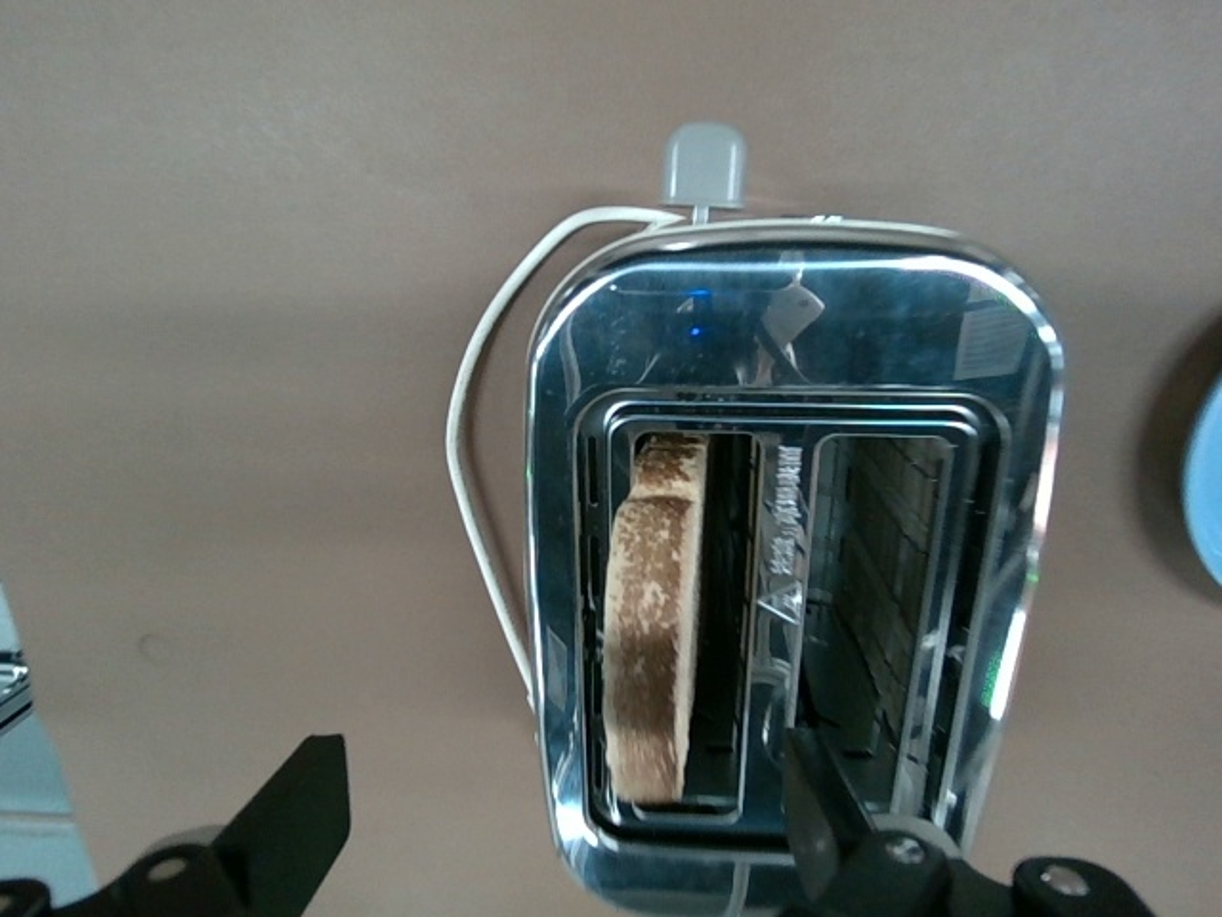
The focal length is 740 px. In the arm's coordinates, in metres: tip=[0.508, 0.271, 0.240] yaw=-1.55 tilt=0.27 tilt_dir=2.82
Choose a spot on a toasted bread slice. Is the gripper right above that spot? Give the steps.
Toasted bread slice: at (653, 612)
Going straight down, the gripper lands at: (603, 596)
Gap right in the picture ~ 0.017 m
Gap up in the picture ~ 0.019 m, after correcting for the viewing angle (in raw pixels, the point is below the landing spot)
Picture right, in the arm's axes = (cos(yaw), sin(yaw)) = (cos(-1.55), sin(-1.55)) = (0.021, -1.000)
Picture up, in the arm's axes = (-sin(yaw), cos(yaw)) = (1.000, 0.021)
Move = gap right * picture right + gap up * picture up = 0.017 * (0.021, -1.000) + 0.019 * (1.000, 0.021) = (0.019, -0.017) m
New position = tip + move = (0.508, 0.271) + (0.019, -0.017) = (0.527, 0.254) m
Distance to move = sqrt(0.019**2 + (-0.017)**2) = 0.025 m
Lined up (within 0.02 m)? 0.025 >= 0.02, so no
